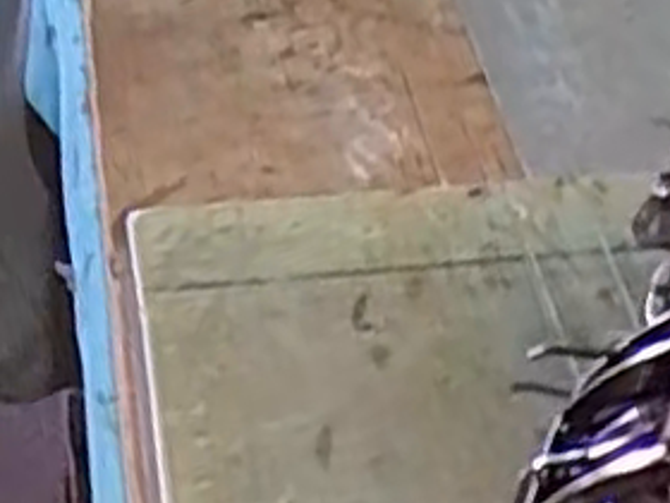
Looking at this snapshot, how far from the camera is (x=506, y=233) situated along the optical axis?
0.47m

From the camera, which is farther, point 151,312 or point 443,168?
point 443,168

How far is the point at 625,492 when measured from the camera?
0.33 meters

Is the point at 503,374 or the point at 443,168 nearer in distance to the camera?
the point at 503,374

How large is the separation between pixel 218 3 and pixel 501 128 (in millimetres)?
128

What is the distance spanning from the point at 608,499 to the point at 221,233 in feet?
0.57

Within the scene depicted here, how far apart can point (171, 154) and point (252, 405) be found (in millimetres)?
131

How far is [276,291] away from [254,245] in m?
0.02

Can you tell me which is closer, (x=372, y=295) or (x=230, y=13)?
(x=372, y=295)

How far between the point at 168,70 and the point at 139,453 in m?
0.18

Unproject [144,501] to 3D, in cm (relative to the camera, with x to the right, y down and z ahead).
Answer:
(-5.4, 7.0, 41.6)

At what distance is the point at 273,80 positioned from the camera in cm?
55.5

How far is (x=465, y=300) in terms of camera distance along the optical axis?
45.0 cm

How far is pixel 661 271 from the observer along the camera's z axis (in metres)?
0.46

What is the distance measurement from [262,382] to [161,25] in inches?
8.05

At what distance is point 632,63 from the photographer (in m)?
0.58

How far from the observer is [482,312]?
0.45m

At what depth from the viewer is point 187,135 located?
0.52 metres

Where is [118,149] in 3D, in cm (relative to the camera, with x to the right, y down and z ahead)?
(-7.9, -3.7, 53.1)

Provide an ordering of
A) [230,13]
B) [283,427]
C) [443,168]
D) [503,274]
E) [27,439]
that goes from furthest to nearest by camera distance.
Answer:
1. [27,439]
2. [230,13]
3. [443,168]
4. [503,274]
5. [283,427]

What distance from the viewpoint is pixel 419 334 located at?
1.441ft

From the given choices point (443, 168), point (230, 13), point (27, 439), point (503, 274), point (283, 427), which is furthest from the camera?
point (27, 439)

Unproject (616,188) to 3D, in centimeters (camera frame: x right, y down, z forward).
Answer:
(9.6, -2.2, 49.4)
